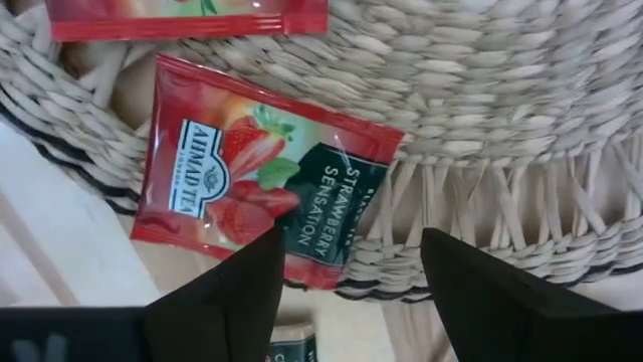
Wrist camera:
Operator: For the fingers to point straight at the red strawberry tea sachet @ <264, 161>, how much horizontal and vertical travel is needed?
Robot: Left by 1.1 in, up by 1.1 in
